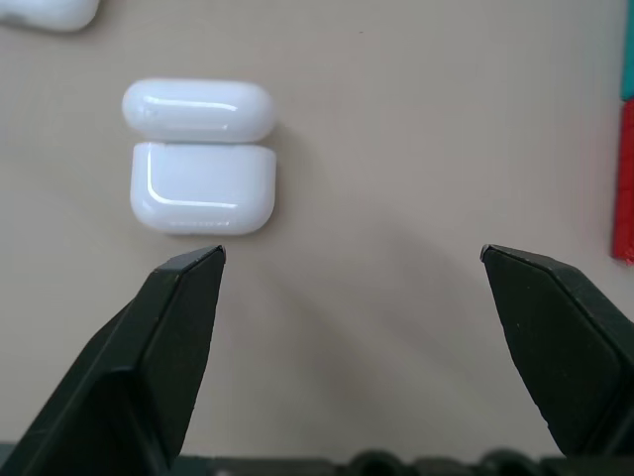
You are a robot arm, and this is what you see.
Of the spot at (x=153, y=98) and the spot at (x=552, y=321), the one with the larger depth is the spot at (x=153, y=98).
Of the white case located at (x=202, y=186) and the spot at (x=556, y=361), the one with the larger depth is the white case located at (x=202, y=186).
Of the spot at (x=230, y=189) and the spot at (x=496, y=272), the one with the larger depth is the spot at (x=230, y=189).
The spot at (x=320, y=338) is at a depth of 12.5 centimetres.
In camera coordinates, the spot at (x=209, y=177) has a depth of 12.9 centimetres.
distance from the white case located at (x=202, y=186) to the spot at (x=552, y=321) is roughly 10.4 centimetres
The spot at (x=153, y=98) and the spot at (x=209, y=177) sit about 3.0 centimetres from each other.
